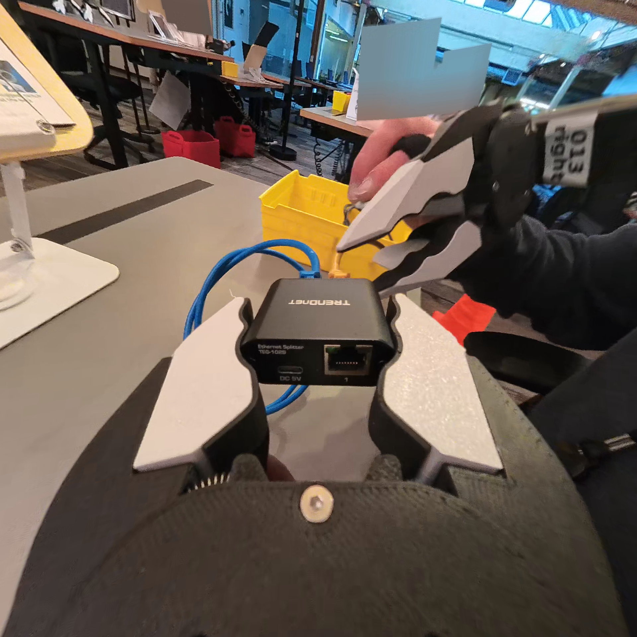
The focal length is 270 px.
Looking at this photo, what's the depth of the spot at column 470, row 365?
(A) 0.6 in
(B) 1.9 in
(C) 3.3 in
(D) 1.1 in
(C) 3.3 in
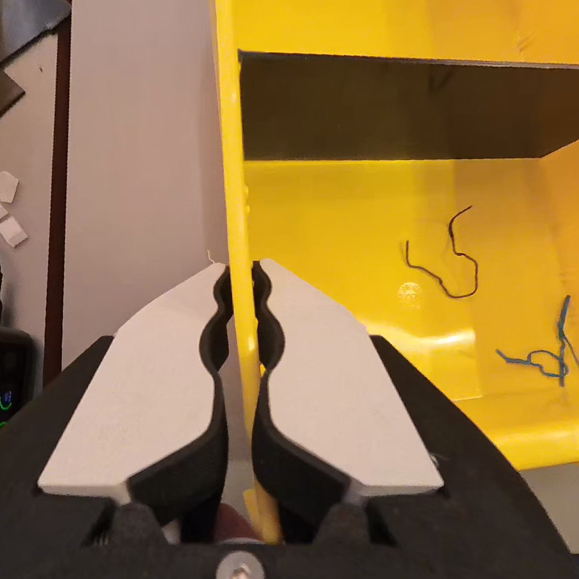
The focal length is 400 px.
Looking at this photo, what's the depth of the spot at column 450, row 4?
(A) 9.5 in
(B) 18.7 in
(A) 9.5 in
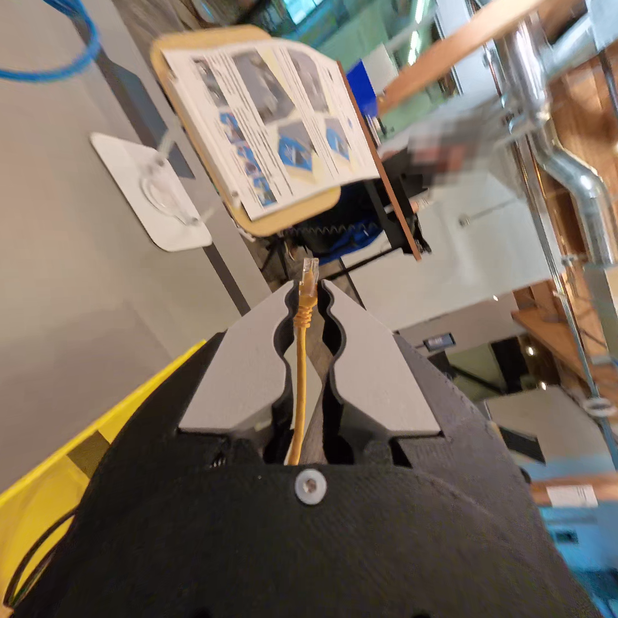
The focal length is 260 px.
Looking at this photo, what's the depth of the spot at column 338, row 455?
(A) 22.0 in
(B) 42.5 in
(A) 22.0 in
